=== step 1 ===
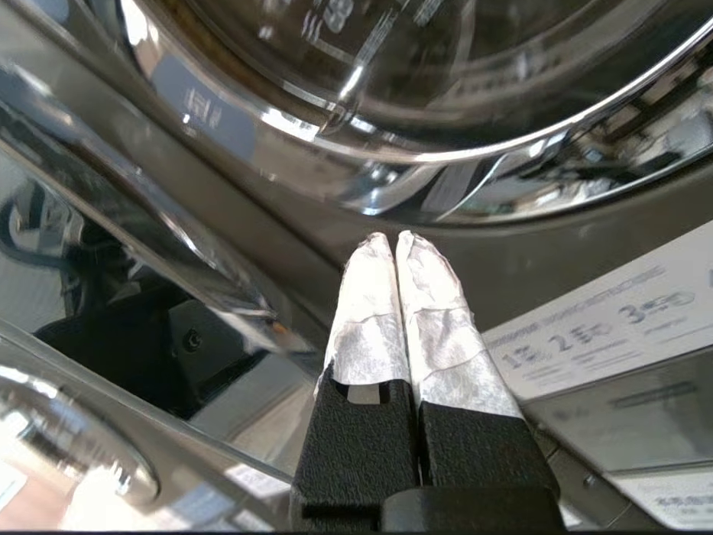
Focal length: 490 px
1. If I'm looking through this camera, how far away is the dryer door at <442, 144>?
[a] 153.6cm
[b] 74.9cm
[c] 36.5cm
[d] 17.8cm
c
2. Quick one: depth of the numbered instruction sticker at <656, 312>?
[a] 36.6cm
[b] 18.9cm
a
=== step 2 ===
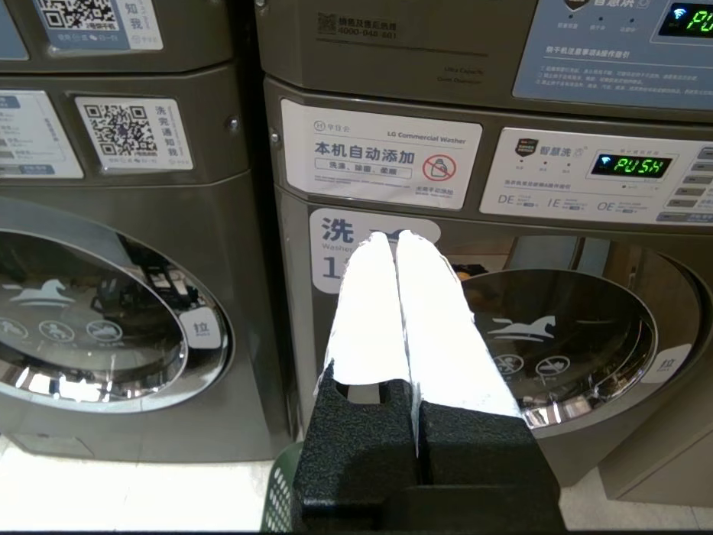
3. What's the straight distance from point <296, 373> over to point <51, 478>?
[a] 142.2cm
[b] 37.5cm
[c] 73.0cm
c
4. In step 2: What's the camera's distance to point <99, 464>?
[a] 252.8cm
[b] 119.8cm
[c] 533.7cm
b
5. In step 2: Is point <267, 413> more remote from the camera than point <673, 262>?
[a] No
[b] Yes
b
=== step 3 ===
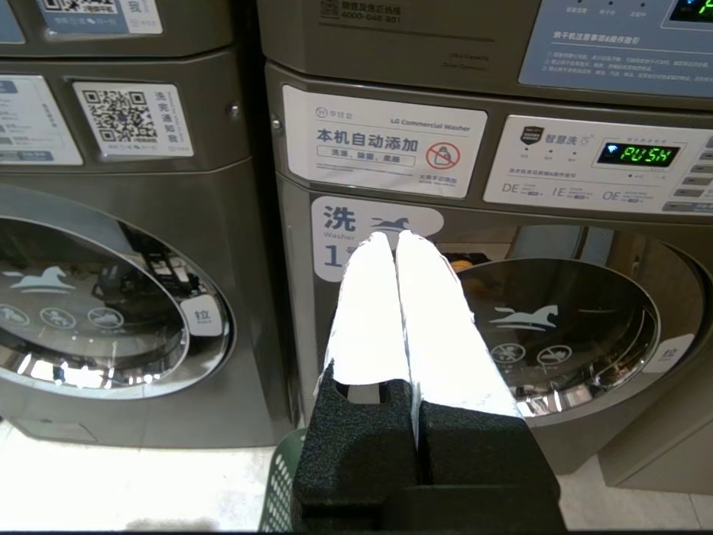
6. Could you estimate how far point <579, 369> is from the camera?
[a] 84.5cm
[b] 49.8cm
a
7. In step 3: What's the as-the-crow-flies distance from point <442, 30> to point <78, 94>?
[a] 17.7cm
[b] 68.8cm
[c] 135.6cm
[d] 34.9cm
d
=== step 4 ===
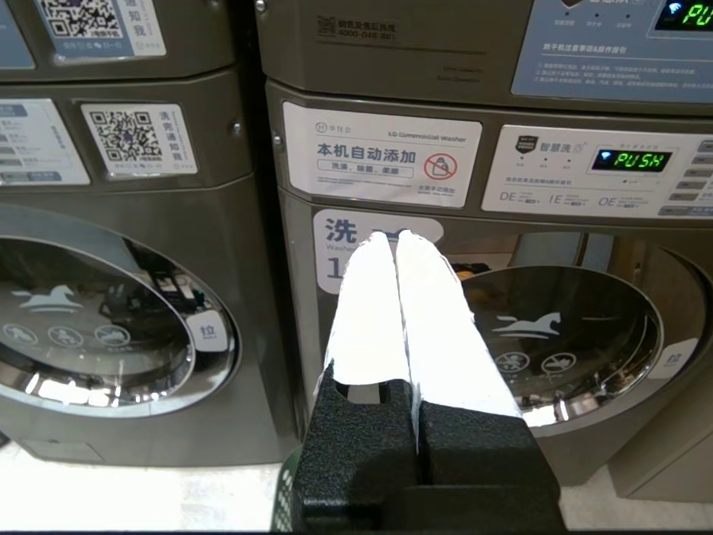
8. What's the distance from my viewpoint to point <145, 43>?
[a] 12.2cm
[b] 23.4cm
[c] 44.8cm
c
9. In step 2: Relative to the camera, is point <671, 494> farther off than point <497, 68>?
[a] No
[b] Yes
b
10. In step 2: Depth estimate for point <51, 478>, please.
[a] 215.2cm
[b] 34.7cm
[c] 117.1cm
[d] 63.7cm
c
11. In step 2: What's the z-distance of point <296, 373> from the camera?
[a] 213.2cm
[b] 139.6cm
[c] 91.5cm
c
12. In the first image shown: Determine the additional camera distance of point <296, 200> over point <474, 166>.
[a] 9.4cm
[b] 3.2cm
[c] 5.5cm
a
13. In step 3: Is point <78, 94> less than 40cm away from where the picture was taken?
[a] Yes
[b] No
b
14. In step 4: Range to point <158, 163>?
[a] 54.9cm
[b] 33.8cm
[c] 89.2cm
a
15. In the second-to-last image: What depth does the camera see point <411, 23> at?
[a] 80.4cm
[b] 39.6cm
b
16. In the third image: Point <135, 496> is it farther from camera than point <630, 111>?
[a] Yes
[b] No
a
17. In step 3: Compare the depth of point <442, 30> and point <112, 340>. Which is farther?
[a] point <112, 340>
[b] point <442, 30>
a
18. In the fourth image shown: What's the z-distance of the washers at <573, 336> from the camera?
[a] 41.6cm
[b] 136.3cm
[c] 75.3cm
c
